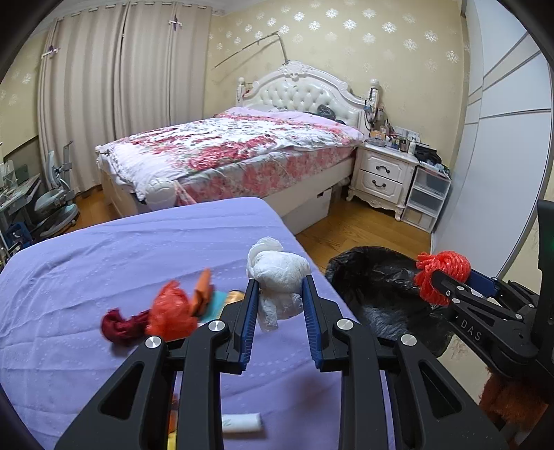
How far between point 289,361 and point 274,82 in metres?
2.732

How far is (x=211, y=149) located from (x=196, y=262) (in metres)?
0.622

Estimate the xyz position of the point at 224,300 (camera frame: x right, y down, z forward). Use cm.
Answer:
(-5.7, 7.0, 20.5)

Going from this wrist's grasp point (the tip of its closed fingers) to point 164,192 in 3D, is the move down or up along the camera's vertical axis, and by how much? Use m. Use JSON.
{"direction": "up", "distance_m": 0.139}

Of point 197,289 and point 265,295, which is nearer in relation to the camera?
point 265,295

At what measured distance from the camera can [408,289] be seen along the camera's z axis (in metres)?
0.379

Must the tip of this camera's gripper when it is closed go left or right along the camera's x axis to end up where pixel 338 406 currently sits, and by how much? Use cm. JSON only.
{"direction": "right", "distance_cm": 5.0}

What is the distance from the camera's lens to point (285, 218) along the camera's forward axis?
48.20 inches

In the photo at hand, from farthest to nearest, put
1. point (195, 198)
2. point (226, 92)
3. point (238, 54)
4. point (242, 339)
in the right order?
1. point (226, 92)
2. point (238, 54)
3. point (195, 198)
4. point (242, 339)

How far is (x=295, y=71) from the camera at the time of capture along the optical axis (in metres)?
1.876

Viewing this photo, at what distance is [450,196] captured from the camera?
1.242m

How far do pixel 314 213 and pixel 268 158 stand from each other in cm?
69.5

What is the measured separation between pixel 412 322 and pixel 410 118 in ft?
6.500

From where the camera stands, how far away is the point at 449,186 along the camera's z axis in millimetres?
1299

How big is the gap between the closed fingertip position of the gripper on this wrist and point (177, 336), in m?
0.101

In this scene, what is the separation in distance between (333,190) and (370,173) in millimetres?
372

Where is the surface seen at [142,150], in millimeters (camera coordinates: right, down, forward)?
(-647, -386, 790)

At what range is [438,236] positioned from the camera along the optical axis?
1.252 m

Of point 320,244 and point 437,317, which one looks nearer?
point 437,317

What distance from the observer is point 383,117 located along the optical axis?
5.436ft

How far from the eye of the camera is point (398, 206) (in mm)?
1603

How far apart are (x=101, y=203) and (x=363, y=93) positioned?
3.005 meters

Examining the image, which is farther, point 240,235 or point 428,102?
point 428,102

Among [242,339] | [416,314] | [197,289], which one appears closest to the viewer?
[242,339]

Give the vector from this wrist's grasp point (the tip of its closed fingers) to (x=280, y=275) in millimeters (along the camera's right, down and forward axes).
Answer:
(1, -12, -21)

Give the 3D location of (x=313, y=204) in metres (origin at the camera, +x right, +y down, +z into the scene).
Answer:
(0.224, -0.189, 1.388)

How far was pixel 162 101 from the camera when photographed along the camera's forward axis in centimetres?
212.6
